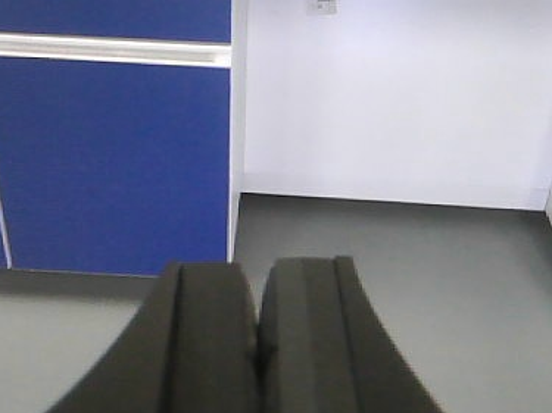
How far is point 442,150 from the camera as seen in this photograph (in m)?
1.51

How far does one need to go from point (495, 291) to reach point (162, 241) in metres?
0.62

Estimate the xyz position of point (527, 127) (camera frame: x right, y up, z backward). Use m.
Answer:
(0.504, 0.161, -1.468)

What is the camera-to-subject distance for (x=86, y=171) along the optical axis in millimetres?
1162

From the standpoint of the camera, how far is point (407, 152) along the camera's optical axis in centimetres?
151.7

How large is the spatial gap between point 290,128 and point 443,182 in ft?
1.14

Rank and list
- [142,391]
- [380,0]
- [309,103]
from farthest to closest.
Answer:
[309,103]
[380,0]
[142,391]

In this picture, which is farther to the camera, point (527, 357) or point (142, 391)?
point (527, 357)

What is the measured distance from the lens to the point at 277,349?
94 mm

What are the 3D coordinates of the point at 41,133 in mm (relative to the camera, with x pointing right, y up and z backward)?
(-366, 115, -1124)

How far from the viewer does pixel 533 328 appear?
4.308 ft

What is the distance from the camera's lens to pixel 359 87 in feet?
4.69

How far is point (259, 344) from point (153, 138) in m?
1.05

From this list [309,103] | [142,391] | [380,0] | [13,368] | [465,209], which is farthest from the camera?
[465,209]

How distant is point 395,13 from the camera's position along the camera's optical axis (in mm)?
1337

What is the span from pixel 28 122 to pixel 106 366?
110.0 centimetres

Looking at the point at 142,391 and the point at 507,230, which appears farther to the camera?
the point at 507,230

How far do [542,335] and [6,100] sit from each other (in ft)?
3.19

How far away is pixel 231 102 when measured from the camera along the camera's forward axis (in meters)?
1.08

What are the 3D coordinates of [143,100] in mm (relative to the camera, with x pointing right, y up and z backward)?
(-200, 160, -1082)

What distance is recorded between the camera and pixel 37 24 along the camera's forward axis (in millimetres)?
1017

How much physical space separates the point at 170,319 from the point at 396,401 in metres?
0.03

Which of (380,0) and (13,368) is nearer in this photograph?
(13,368)
